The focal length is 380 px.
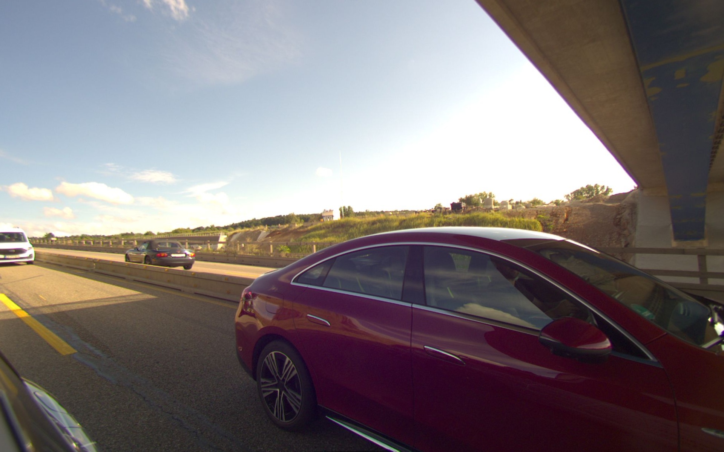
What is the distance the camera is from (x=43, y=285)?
1088 centimetres

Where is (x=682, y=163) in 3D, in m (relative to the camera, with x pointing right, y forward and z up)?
(17.78, 20.50, 3.23)

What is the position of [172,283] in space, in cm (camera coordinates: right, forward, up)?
(-474, 972, -147)

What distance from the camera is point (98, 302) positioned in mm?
7964

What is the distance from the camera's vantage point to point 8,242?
1821 centimetres

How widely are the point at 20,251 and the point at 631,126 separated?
101 feet

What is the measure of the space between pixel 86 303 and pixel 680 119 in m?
21.2

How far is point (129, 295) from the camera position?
8.76m

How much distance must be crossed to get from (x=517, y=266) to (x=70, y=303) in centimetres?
893

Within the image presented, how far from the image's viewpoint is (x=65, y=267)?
53.9 ft

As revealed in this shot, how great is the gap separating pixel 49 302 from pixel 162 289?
226 centimetres

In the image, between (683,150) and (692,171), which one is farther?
(692,171)

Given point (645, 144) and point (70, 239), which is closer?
point (645, 144)

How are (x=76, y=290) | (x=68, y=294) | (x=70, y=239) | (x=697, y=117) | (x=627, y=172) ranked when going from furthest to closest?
(x=70, y=239) > (x=627, y=172) > (x=697, y=117) > (x=76, y=290) > (x=68, y=294)

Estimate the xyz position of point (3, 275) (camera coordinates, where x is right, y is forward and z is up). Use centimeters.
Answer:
(-1299, 1384, -181)

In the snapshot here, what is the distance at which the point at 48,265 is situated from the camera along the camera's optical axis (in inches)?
709

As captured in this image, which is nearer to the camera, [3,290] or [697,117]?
[3,290]

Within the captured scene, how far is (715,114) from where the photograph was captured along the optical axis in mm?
14867

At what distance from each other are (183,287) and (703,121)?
20491 mm

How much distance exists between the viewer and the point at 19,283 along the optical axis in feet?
36.7

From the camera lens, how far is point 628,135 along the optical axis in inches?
814

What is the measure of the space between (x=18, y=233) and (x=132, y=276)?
13.3m

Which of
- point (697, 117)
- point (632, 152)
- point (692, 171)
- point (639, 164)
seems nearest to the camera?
point (697, 117)
